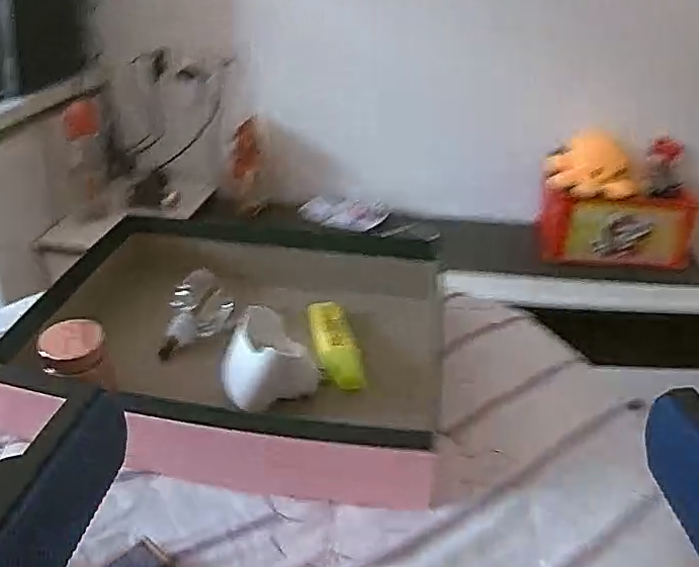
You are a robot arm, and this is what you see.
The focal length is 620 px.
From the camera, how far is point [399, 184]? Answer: about 1.465 meters
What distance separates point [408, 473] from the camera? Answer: about 0.321 meters
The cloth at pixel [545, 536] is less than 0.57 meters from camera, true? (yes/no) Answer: yes
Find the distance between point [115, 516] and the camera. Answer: about 0.316 meters
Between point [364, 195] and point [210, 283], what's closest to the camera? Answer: point [210, 283]
